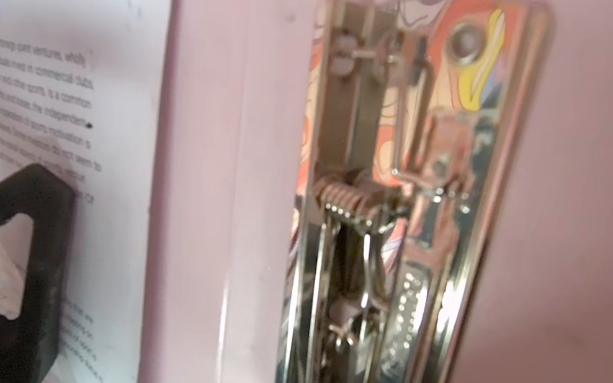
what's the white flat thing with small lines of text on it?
It's a printed sheet of paper.
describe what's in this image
A blurry close-up of a shiny metal clip-like mechanism with a spring on a pinkish surface, with a printed sheet and a black part at the left.
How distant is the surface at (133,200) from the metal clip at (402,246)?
7.8 centimeters.
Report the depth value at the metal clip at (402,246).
7.4 centimeters.
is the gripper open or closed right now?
Can't tell from this view, since at most one black part that might be a finger is visible.
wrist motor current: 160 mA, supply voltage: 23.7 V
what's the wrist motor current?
160 mA
